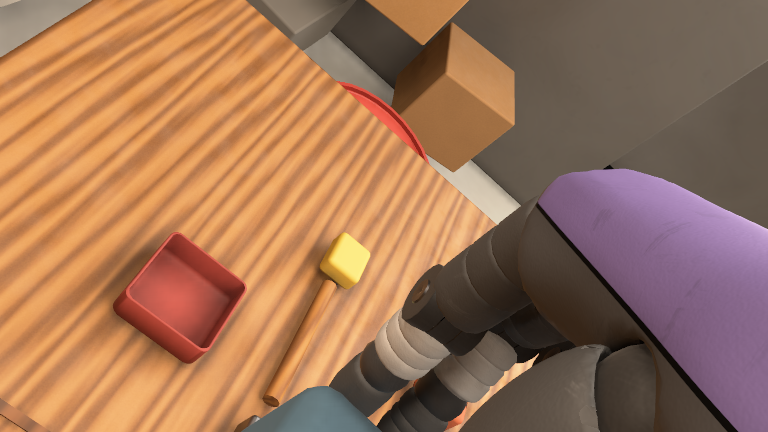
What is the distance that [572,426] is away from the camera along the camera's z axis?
0.256 ft

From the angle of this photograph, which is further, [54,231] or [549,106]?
[549,106]

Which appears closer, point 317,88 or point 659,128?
point 317,88

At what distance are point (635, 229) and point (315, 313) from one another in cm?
74.2

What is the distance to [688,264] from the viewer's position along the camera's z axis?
0.273 ft

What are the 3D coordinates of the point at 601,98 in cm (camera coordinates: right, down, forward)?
(73.3, -39.6, 234.7)

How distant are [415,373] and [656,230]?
0.282ft

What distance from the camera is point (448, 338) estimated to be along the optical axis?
158mm

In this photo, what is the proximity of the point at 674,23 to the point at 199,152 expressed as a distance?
1767 mm

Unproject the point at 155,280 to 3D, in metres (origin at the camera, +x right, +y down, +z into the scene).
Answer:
(-0.239, 0.068, 0.730)

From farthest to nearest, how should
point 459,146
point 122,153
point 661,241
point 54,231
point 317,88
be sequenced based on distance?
point 459,146 > point 317,88 > point 122,153 > point 54,231 > point 661,241

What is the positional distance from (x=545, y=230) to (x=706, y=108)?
132.99 inches

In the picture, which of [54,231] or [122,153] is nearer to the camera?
[54,231]

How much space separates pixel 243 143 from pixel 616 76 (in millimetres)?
1705

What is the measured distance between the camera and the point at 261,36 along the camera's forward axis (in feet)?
3.45

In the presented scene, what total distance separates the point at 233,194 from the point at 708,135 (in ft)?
9.56

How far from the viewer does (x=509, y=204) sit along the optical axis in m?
2.67

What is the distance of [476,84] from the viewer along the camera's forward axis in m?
2.07

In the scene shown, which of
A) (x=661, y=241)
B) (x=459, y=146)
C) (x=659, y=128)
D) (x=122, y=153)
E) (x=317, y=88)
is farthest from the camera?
(x=659, y=128)

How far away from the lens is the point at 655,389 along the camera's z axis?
0.08 m

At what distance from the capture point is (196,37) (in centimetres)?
96.0

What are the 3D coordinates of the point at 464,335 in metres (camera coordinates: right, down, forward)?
(0.018, 0.027, 0.157)

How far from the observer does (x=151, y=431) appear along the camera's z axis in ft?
2.14
